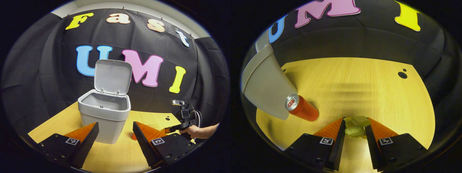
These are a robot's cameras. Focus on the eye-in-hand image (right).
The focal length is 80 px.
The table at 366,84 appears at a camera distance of 30 centimeters.
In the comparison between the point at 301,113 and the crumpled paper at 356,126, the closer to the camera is the crumpled paper at 356,126.
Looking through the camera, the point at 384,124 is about 19 centimeters away.
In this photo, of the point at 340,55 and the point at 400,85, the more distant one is the point at 340,55.
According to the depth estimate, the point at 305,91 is 31 centimeters from the camera.
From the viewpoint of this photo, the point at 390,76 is 32 centimeters away.
